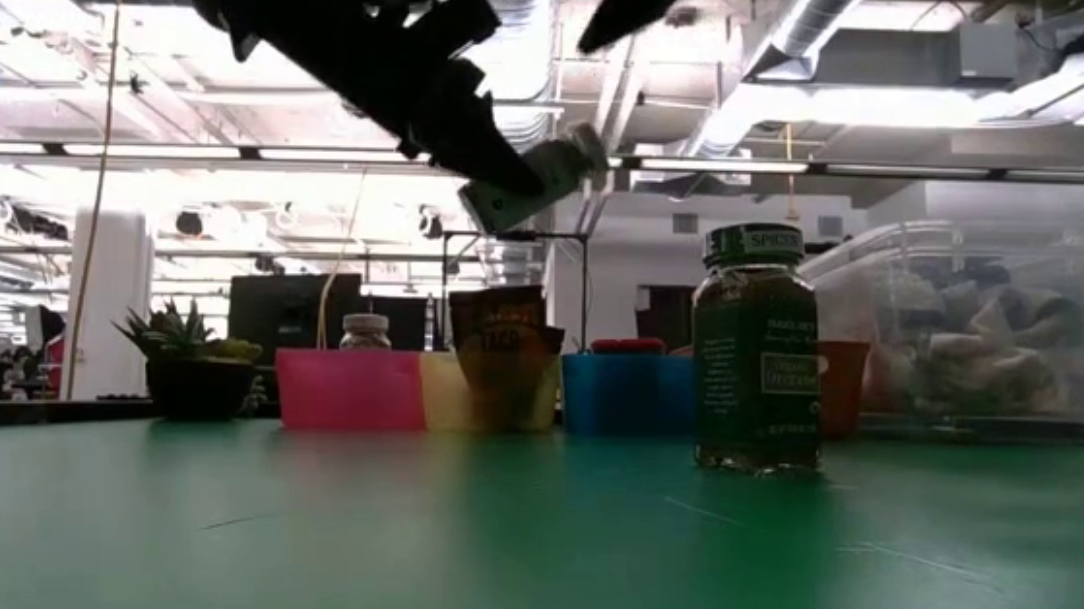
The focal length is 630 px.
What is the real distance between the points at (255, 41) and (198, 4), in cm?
5.1
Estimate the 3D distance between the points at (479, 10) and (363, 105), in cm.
9.8
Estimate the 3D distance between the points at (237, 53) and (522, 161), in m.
0.192
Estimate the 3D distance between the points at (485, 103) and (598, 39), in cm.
8.8
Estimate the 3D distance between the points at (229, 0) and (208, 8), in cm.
1.8
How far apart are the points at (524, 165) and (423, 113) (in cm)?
10.0
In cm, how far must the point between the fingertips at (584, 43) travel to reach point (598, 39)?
3.9
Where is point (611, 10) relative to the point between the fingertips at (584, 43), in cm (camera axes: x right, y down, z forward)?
1.4, 0.0, -4.5
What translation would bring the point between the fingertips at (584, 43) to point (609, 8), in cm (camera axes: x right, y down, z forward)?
1.2, -0.1, -4.6
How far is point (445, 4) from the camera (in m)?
0.404
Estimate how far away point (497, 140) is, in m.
0.423
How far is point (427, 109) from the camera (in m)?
0.353
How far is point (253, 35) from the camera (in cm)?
39.4
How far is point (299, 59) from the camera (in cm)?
40.5
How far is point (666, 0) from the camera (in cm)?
39.5
